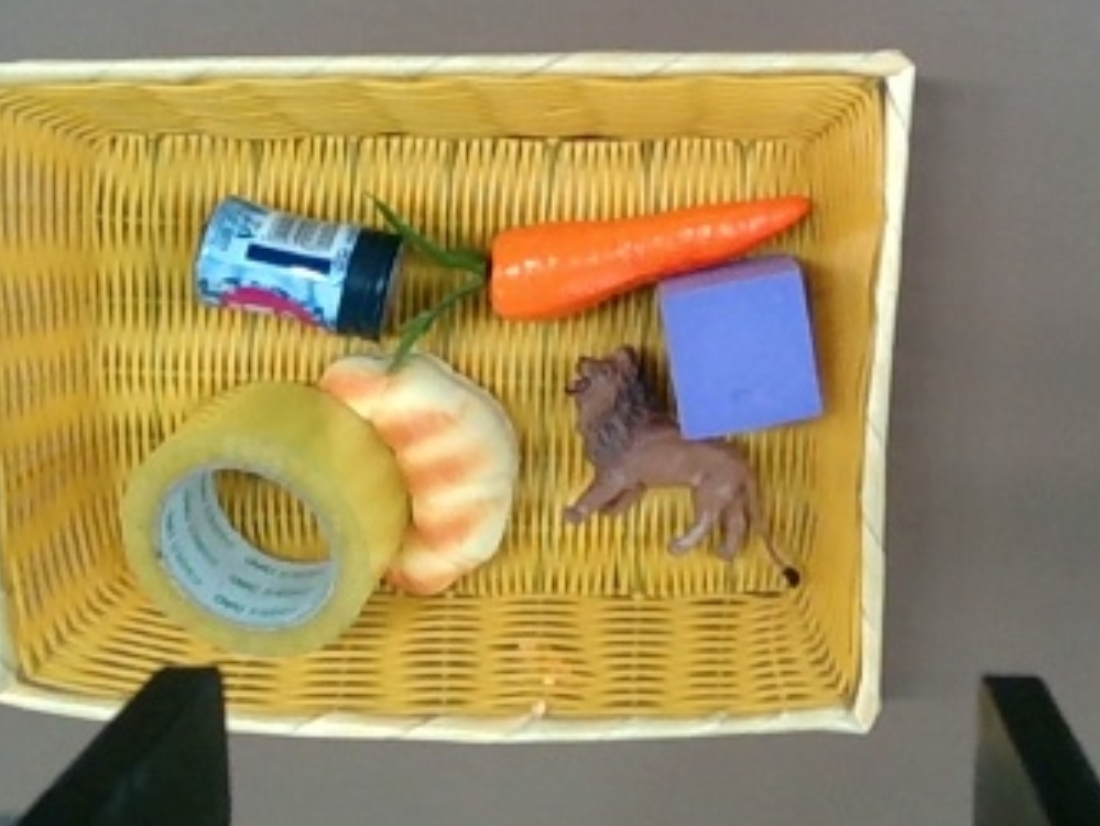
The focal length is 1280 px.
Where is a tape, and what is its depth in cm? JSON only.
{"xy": [262, 606], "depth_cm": 56.4}
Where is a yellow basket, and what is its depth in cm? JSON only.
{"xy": [84, 176], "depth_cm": 56.5}
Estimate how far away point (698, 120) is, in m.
0.551
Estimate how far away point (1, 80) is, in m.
0.503
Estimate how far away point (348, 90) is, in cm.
51.7
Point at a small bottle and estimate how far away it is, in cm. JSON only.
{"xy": [328, 275], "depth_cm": 53.2}
